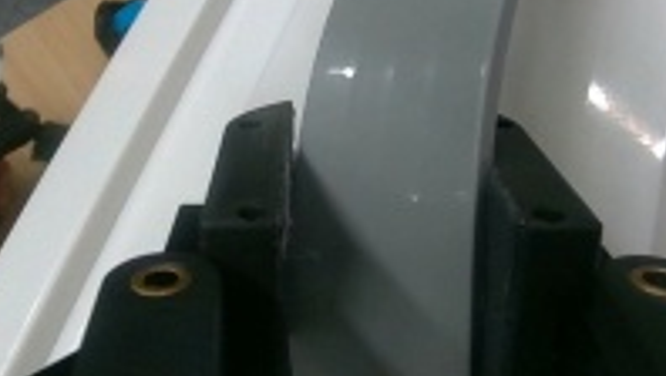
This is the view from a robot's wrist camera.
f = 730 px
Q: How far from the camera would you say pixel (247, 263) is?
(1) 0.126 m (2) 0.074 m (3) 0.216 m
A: 2
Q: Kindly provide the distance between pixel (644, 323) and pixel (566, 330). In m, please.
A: 0.010 m.
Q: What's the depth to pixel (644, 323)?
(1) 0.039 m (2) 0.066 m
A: 2
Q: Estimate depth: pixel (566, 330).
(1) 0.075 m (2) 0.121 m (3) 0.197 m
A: 1
